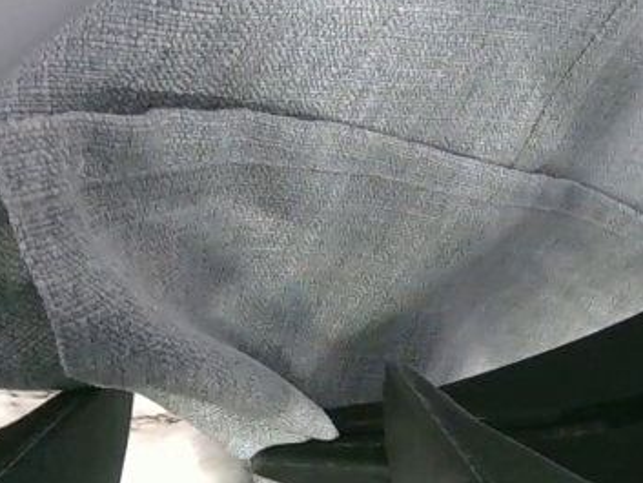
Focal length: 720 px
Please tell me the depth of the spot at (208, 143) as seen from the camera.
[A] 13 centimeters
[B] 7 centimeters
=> A
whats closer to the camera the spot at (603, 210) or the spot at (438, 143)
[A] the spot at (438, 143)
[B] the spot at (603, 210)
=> A
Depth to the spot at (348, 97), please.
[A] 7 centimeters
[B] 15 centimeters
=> B
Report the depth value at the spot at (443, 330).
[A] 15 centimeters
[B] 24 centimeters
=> B
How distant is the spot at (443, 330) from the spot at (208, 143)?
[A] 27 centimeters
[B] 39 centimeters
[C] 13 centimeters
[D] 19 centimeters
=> C
